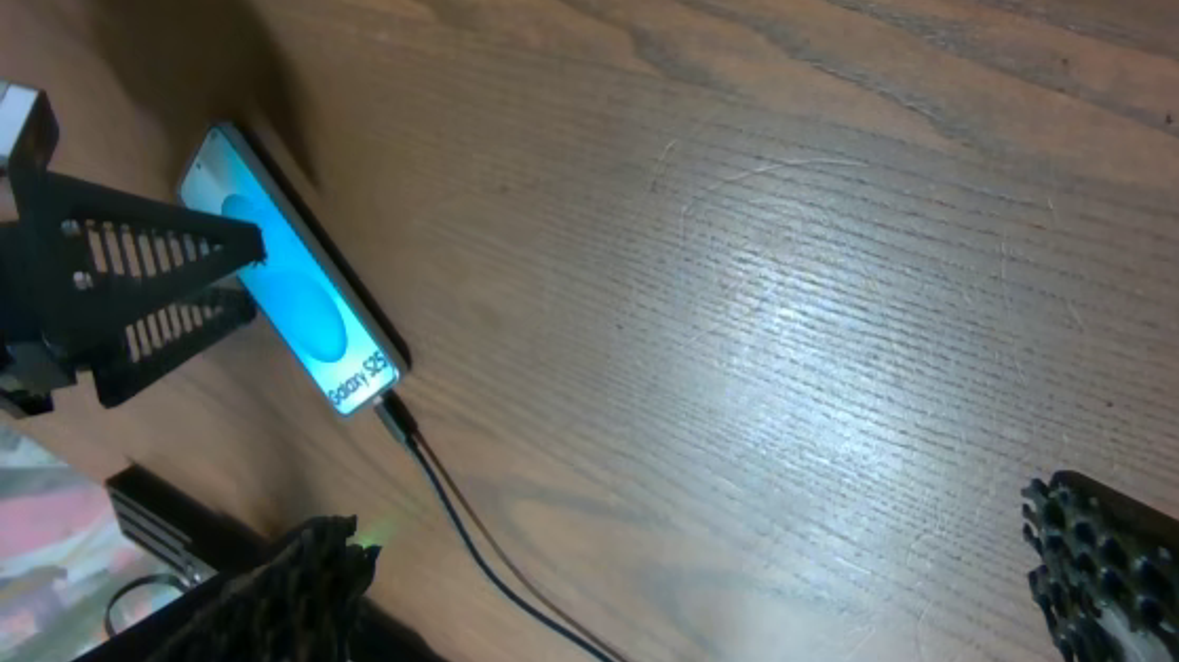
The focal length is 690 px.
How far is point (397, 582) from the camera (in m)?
0.416
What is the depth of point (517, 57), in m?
0.234
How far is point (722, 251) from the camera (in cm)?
22.8
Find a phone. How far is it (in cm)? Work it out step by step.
Pixel: (302, 291)
Endpoints: (199, 150), (377, 394)
Span in the image = sqrt((377 - 199)^2 + (394 - 150)^2) = 302 px
Physical span ≈ 14.2 cm
Distance from the camera = focal length * physical span / span in the image = 690 * 14.2 / 302 = 32.4 cm
